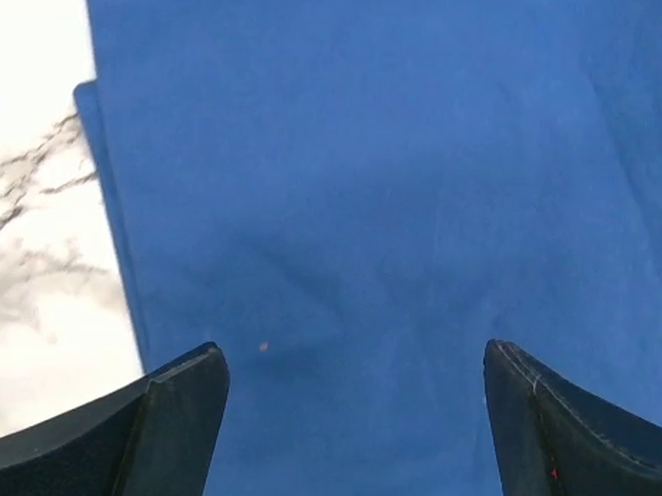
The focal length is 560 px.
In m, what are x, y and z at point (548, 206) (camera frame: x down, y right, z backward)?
(-0.017, 0.091, -0.229)

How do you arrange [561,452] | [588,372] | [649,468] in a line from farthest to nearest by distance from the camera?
[588,372] → [561,452] → [649,468]

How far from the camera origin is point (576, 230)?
22.7cm

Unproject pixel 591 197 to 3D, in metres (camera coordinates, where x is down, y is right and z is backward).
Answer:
(-0.021, 0.108, -0.225)

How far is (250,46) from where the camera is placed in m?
0.233

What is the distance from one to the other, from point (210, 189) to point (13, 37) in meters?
0.095

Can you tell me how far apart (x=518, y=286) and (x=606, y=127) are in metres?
0.074

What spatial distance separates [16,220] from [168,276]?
64 mm

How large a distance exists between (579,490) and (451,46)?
197mm

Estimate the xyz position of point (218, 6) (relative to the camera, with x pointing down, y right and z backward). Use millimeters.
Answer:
(-96, -44, -233)

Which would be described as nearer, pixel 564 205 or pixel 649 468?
pixel 649 468

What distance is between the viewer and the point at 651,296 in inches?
8.51

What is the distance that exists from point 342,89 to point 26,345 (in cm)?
16.5

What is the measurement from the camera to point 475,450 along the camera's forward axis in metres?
0.233

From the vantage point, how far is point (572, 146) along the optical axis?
227mm

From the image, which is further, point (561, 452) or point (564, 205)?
point (564, 205)

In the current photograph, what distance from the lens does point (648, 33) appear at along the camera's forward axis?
20.8 cm

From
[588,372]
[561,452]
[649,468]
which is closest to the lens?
[649,468]

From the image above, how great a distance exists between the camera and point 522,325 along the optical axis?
23.0 cm

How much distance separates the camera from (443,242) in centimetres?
23.3

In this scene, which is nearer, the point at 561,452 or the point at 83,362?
the point at 561,452

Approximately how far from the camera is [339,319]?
0.234 meters

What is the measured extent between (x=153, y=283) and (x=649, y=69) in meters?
0.212
